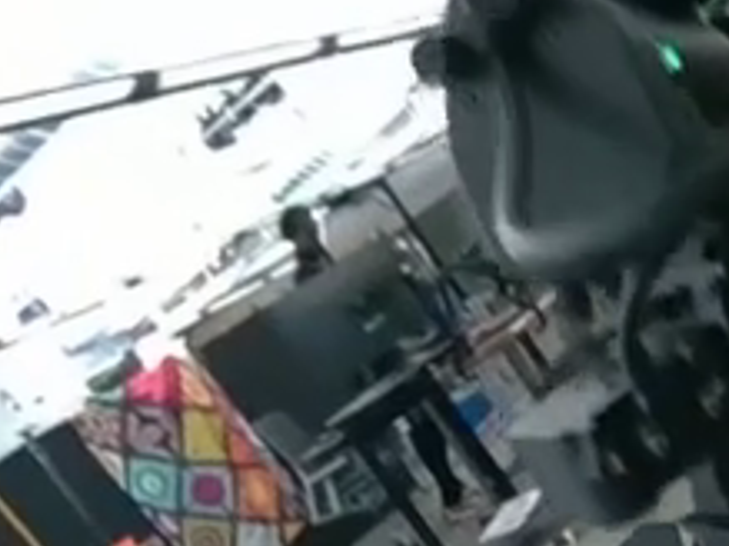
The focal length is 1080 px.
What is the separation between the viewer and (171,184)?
5.416m

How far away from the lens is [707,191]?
242mm

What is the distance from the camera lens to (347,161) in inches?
220.29

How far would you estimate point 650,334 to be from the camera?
273mm

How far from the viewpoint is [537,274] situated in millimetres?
252

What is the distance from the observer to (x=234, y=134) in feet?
18.032

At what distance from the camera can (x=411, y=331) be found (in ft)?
15.365

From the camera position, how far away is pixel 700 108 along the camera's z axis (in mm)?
241

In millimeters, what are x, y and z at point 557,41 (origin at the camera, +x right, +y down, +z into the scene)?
(45, -53, 249)

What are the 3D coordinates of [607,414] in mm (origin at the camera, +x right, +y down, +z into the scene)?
(61, 35, 265)

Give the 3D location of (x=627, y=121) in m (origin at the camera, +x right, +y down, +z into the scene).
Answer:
(0.058, -0.034, 0.237)

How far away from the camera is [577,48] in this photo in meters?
0.245
